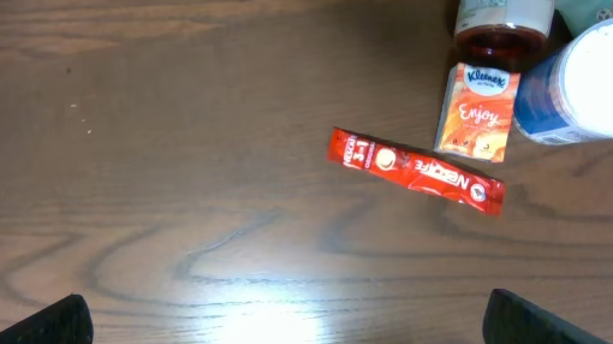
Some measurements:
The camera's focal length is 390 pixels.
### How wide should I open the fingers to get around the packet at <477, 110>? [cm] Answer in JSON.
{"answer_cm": 5.4}

